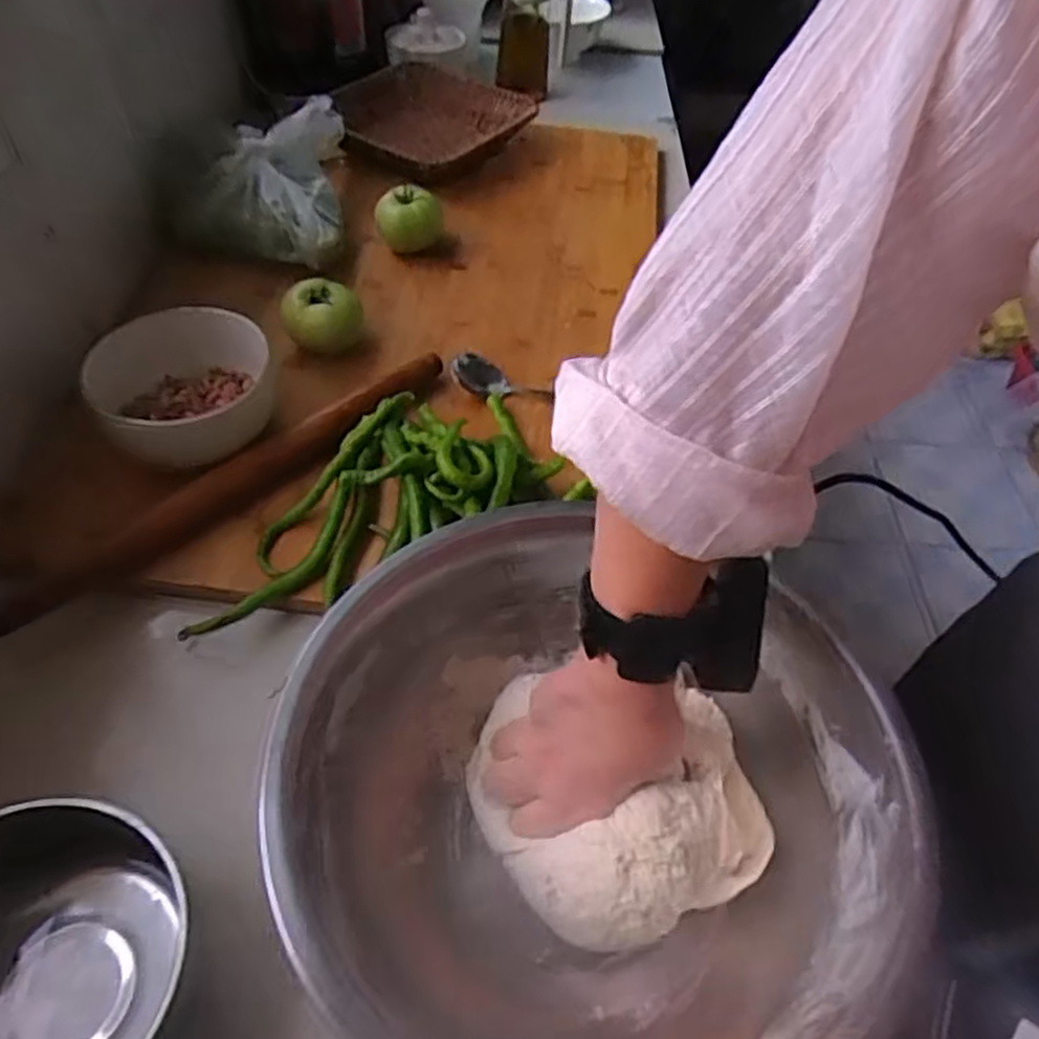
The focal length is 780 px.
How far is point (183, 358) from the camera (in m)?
0.58
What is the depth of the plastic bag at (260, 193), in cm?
82.5
